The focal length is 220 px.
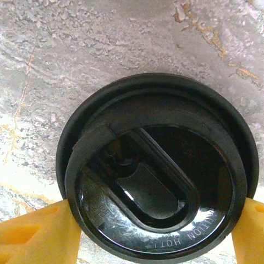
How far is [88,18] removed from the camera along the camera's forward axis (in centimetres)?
8.5

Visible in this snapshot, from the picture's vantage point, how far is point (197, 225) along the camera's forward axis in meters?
0.086

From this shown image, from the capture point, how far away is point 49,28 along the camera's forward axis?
0.290 feet

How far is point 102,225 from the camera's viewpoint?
92 millimetres

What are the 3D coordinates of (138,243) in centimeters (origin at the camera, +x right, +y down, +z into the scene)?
(0.3, 4.9, 9.4)

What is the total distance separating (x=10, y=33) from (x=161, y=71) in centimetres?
6.3

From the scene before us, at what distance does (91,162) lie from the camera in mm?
81

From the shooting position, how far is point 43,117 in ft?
0.330

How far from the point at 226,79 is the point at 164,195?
0.053m

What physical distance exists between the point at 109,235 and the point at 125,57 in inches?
2.95

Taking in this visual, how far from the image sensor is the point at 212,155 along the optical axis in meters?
0.076

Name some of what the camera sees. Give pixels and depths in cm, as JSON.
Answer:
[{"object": "round black lid", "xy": [157, 171], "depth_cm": 8.1}]

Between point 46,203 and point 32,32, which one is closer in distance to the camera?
point 32,32

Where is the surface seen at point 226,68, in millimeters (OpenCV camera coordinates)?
(38, -26, 83)

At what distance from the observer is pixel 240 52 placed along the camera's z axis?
81mm
